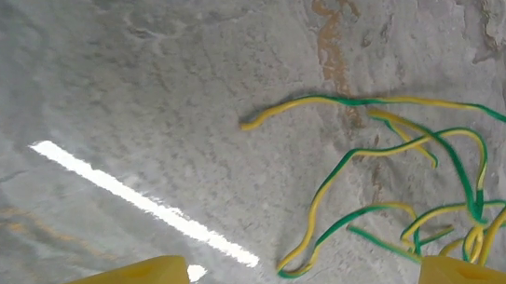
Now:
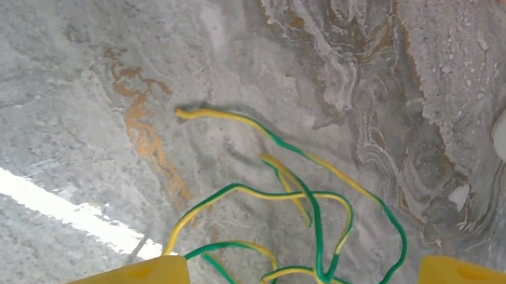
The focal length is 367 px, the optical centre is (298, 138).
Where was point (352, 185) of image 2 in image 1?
[499, 126]
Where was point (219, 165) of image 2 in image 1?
[389, 94]
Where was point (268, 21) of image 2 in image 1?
out of view
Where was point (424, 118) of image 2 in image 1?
out of view
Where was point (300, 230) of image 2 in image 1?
[449, 171]
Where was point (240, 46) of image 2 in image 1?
out of view
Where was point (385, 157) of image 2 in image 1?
out of view
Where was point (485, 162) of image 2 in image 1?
out of view
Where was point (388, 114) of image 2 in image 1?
out of view
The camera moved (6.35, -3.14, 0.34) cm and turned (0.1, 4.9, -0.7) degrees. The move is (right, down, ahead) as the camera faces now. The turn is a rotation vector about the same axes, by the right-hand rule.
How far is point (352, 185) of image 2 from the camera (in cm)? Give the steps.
In image 1: (499, 126)
Lens distortion: small
Corrected for the turn = (499, 126) rotated by (-0.1, -4.9, 0.7) degrees = (460, 129)
Shift in x = 460 − 352 = 108 px
Pixels from centre = 460 − 298 = 162 px
Depth = (focal length × move right − pixels from centre × move ahead) ÷ shift = (367 × 6.35 − 162 × 0.34) ÷ 108 = (2330.45 − 55.08) ÷ 108 = 2275.37 ÷ 108 = 21.1 cm
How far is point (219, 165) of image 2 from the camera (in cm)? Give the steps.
In image 1: (389, 94)
Lens distortion: small
Corrected for the turn = (389, 94) rotated by (-0.1, -4.9, 0.7) degrees = (357, 96)
Shift in x = 357 − 219 = 138 px
Pixels from centre = 357 − 298 = 59 px
Depth = (focal length × move right − pixels from centre × move ahead) ÷ shift = (367 × 6.35 − 59 × 0.34) ÷ 138 = (2330.45 − 20.06) ÷ 138 = 2310.39 ÷ 138 = 16.7 cm
